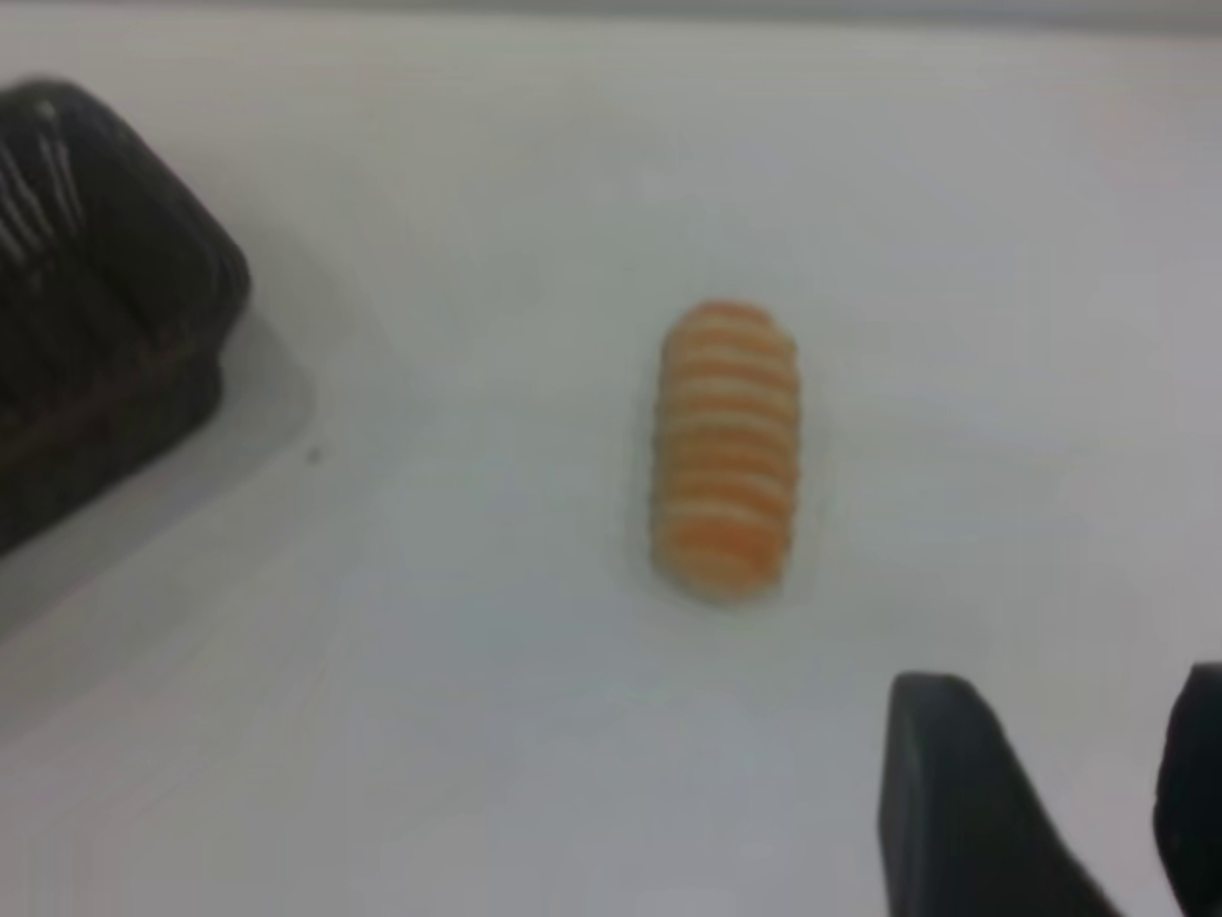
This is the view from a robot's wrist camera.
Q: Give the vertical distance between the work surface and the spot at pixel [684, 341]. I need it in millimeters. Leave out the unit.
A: 36
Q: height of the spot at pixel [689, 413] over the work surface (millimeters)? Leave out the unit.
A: 40
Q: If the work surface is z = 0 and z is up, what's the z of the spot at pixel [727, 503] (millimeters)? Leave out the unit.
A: 42
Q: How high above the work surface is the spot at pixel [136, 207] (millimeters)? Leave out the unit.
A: 89
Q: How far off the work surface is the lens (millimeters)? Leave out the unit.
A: 445
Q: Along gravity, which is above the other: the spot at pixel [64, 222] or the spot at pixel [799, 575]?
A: spot at pixel [64, 222]
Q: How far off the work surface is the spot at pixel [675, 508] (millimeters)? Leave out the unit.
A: 39
